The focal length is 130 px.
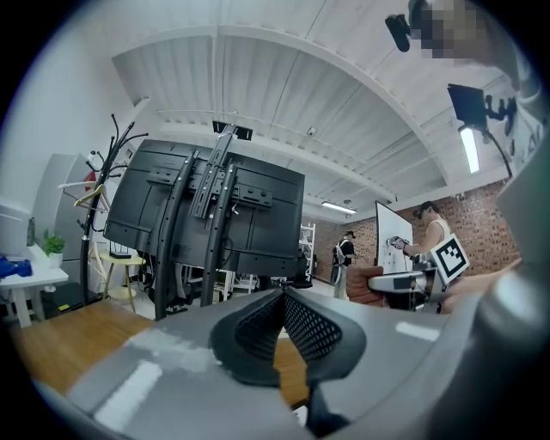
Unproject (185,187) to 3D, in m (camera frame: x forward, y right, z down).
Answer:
(0.499, -0.423, -0.162)

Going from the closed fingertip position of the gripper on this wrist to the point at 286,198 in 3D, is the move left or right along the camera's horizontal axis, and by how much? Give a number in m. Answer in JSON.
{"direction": "right", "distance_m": 0.038}

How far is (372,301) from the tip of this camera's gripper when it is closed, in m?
0.203

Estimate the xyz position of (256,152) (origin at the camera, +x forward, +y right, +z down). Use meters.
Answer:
(2.320, -0.438, -1.391)

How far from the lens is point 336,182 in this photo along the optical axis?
9.473ft

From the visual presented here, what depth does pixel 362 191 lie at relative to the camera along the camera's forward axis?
2.913 meters

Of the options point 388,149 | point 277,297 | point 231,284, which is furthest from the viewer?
point 231,284

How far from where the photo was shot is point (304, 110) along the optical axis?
1.378 m

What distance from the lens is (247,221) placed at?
669 mm

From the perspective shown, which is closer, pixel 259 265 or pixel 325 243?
pixel 259 265

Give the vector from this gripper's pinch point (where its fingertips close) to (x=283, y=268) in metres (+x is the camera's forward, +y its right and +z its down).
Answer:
(0.555, 0.014, 0.185)

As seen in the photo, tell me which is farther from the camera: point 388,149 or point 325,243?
point 325,243

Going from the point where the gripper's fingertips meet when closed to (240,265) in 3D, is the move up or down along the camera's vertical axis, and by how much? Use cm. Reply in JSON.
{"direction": "down", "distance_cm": 15.0}

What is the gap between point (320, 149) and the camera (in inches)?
81.02

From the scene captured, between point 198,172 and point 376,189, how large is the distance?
3.386 meters

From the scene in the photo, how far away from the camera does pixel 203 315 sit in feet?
0.199

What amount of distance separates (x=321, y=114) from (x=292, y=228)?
1.707m

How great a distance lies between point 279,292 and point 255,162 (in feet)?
2.666

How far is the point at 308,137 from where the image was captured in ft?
5.986

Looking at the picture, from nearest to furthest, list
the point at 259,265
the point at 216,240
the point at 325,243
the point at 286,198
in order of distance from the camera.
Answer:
the point at 216,240
the point at 259,265
the point at 286,198
the point at 325,243

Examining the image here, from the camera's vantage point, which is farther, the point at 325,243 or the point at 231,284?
the point at 325,243

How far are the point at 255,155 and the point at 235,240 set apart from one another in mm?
2294

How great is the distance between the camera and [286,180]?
0.802 meters

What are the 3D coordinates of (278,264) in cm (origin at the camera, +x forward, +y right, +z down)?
(66.0, -0.1, 21.3)

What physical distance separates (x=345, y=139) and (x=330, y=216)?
273.0cm

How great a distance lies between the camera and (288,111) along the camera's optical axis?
56.00 inches

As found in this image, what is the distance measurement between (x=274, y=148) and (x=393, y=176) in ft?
8.485
